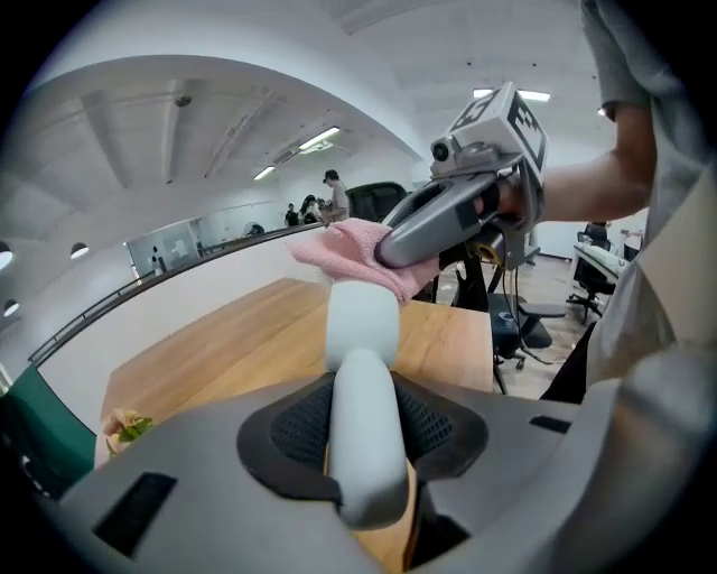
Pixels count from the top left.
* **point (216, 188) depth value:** 3770 mm
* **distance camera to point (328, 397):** 84 mm
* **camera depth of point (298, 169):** 4146 mm
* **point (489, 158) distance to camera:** 89 mm
